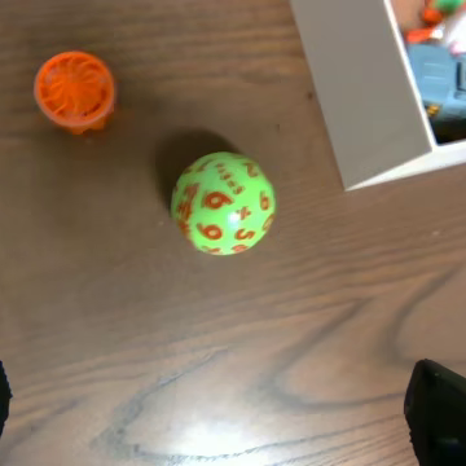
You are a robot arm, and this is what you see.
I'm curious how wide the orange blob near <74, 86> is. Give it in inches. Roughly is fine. 2 in
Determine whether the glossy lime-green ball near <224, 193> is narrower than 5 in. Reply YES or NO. YES
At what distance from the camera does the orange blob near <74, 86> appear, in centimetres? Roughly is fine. 28 cm
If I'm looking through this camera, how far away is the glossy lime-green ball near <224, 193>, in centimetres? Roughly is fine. 24 cm
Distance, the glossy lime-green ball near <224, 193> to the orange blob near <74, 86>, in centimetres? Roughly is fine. 13 cm
